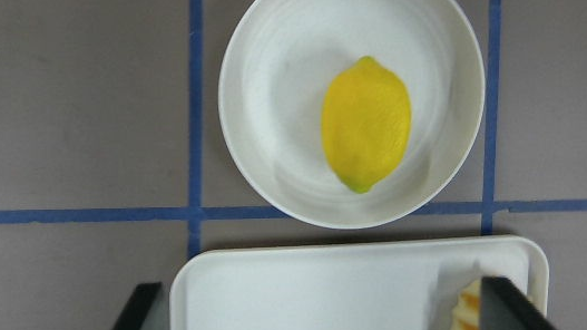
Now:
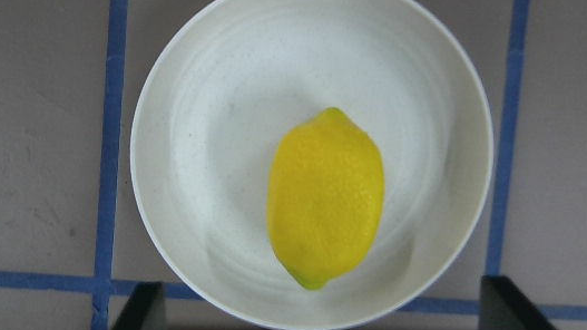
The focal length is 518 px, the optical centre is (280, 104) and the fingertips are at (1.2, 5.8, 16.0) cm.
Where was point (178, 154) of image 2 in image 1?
[249, 104]
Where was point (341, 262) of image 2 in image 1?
[384, 165]
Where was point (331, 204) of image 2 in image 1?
[375, 122]
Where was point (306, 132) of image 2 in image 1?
[351, 73]
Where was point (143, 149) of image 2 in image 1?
[227, 100]
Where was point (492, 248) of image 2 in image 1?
[488, 159]
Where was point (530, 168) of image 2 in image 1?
[511, 96]
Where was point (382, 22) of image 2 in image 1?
out of view
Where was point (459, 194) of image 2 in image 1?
[462, 117]
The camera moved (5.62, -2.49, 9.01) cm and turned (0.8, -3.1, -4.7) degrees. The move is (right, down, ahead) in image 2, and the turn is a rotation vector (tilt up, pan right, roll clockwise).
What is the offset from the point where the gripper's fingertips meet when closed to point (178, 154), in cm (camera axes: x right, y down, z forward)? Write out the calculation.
Match in image 1: (249, 104)
Lens distortion: small
Without the rotation = (249, 104) rotated by (-0.8, 3.1, 4.7) degrees = (277, 110)
Shift in x = 277 − 178 = 99 px
Pixels from centre = 277 − 280 = -3 px
Depth = (focal length × move right − pixels from centre × move ahead) / shift = (518 × 5.62 − (-3) × 9.01) / 99 = (2911.16 − (-27.03)) / 99 = 2938.19 / 99 = 29.7 cm
Right of the camera = (x − centre x) × depth / focal length = (178 − 280) × 29.7 / 518 = -5.8 cm
Down from the camera = (y − centre y) × depth / focal length = (154 − 104) × 29.7 / 518 = 2.9 cm
From the fingertips = (right, down, depth) − fingertips = (-5.8, 2.9, 29.7) − (1.2, 5.8, 16.0) = (-7.0, -2.9, 13.7) cm
Between the fingers? no
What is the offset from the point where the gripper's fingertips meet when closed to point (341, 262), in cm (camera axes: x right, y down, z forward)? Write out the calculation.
Match in image 1: (384, 165)
Lens distortion: small
Without the rotation = (384, 165) rotated by (-0.8, 3.1, 4.7) degrees = (408, 183)
Shift in y = 183 − 262 = -79 px
Pixels from centre = 183 − 104 = 79 px
Depth = (focal length × move down − pixels from centre × move ahead) / shift = (518 × (-2.49) − 79 × 9.01) / (-79) = (-1289.82 − 711.79) / (-79) = -2001.61 / (-79) = 25.3 cm
Right of the camera = (x − centre x) × depth / focal length = (341 − 280) × 25.3 / 518 = 3.0 cm
Down from the camera = (y − centre y) × depth / focal length = (262 − 104) × 25.3 / 518 = 7.7 cm
From the fingertips = (right, down, depth) − fingertips = (3.0, 7.7, 25.3) − (1.2, 5.8, 16.0) = (1.8, 1.9, 9.3) cm
Between the fingers? no
